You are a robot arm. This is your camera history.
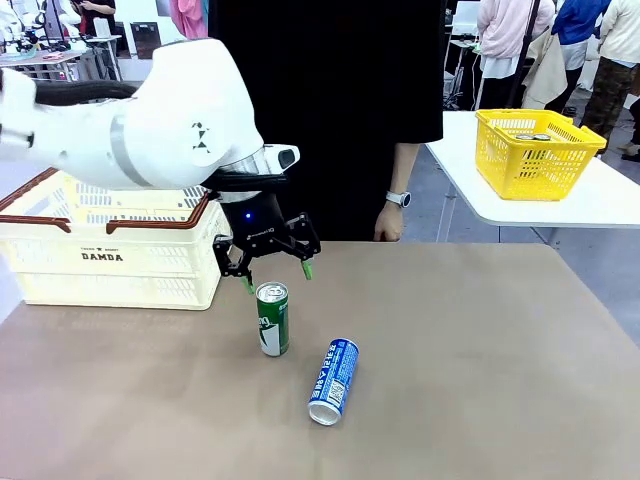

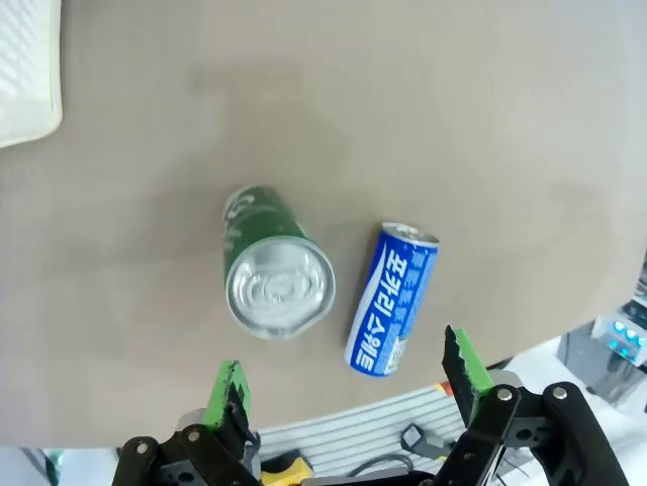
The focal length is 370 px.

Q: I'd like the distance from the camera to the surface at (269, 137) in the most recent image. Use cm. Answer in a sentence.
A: Relative to the camera, the surface at (269, 137) in the most recent image sits at a depth of 27.1 cm.
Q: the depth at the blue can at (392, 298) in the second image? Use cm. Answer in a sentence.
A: The distance between the lens and the blue can at (392, 298) in the second image is 29.5 cm.
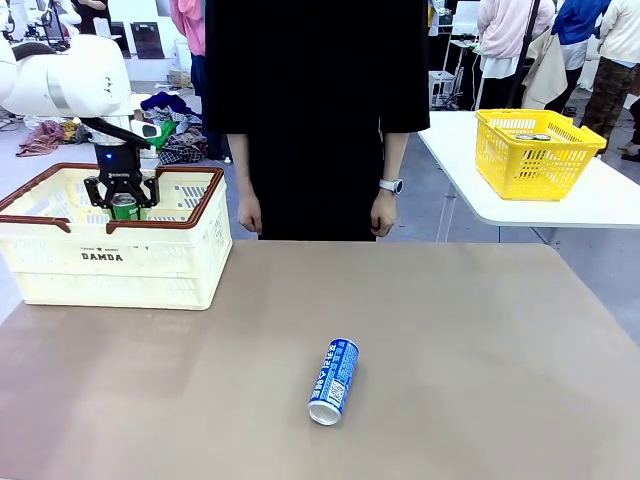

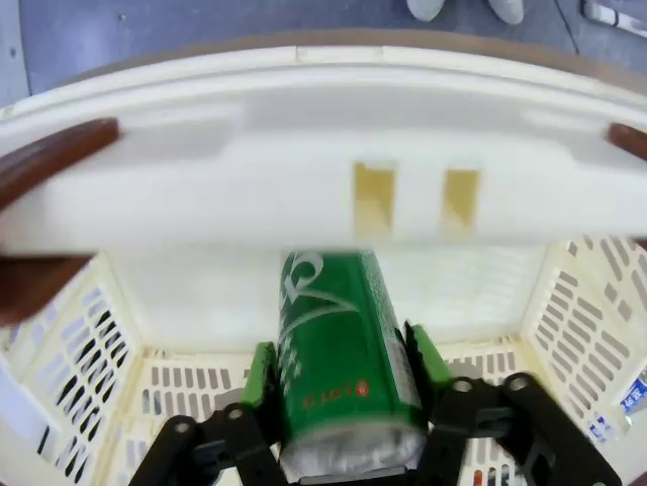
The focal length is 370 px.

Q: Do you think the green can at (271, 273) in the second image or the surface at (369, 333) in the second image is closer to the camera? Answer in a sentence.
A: Comparing the green can at (271, 273) in the second image with the surface at (369, 333) in the second image, the nearer to the camera is the green can at (271, 273) in the second image.
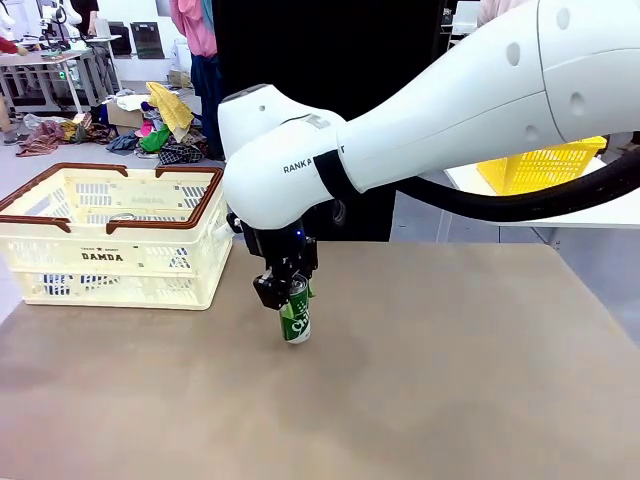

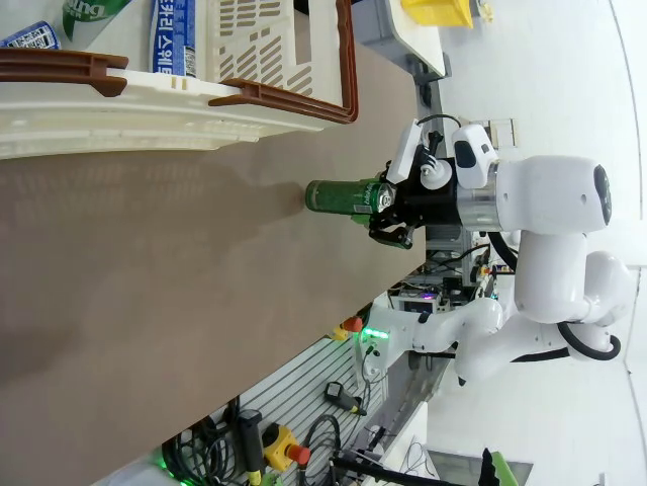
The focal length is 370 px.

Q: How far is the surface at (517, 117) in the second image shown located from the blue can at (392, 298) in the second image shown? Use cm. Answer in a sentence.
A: From the surface at (517, 117) in the second image shown to the blue can at (392, 298) in the second image shown it is 22.3 cm.
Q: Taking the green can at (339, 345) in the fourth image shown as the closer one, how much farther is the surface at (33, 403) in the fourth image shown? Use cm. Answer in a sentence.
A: Along the optical axis, the surface at (33, 403) in the fourth image shown is offset behind the green can at (339, 345) in the fourth image shown by 3.9 cm.
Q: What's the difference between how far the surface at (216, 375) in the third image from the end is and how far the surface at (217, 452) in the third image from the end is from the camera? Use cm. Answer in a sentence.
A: Measured from the camera, the surface at (216, 375) in the third image from the end sits behind the surface at (217, 452) in the third image from the end by 20.9 cm.
